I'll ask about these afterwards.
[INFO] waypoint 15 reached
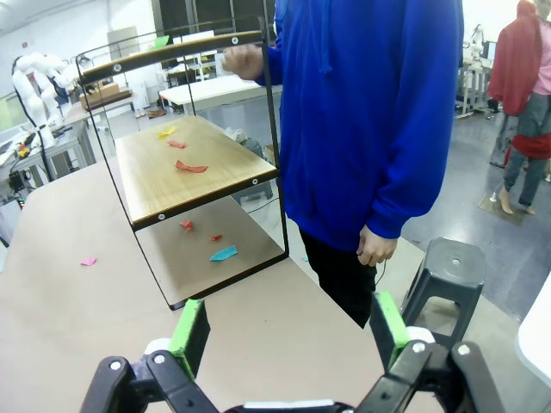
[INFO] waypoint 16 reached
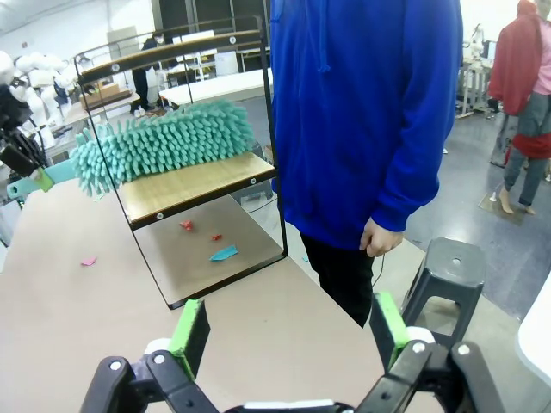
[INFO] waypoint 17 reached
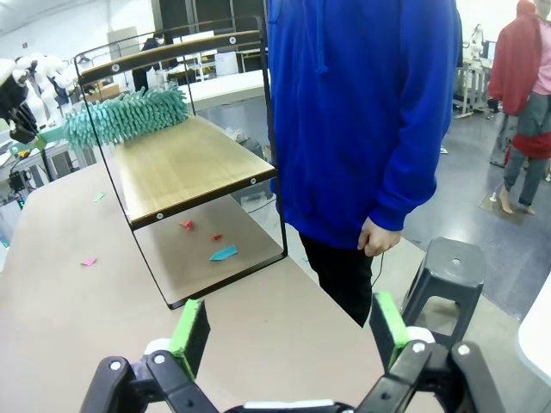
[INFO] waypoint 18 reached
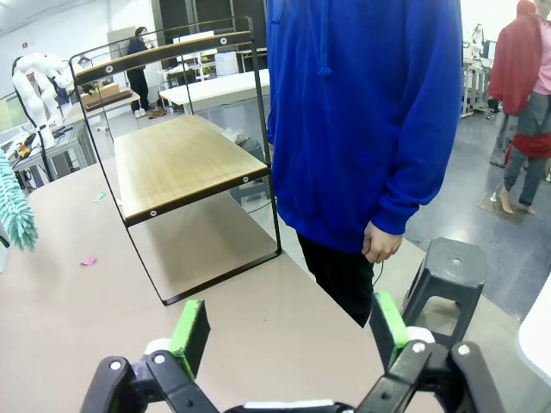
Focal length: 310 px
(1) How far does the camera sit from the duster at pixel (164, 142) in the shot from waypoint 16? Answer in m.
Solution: 0.45 metres
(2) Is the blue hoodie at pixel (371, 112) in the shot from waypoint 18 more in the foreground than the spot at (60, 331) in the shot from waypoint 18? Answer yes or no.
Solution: no
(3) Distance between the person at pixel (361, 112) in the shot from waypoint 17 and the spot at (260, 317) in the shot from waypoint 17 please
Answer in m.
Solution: 0.37 metres
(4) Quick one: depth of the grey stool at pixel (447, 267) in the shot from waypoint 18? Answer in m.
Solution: 1.02 metres
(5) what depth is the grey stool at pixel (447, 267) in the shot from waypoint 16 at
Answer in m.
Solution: 1.02 metres
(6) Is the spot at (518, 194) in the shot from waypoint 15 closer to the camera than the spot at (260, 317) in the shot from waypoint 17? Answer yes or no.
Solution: no
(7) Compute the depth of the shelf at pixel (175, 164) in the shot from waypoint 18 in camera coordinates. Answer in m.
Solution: 0.47 metres
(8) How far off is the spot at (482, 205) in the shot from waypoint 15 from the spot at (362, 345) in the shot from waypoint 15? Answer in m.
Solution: 2.05 metres
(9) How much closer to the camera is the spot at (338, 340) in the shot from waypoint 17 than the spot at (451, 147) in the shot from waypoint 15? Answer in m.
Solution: 2.33 metres
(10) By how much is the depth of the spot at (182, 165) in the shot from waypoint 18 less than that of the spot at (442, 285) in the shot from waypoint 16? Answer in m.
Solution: 0.54 metres
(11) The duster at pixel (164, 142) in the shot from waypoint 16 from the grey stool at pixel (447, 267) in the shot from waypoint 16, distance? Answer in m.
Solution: 1.04 metres
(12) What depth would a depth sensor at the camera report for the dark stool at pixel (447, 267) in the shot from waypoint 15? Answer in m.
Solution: 1.03 metres
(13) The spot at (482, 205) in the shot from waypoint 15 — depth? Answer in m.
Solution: 1.87 metres
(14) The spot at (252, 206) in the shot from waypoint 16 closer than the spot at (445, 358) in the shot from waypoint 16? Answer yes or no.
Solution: no
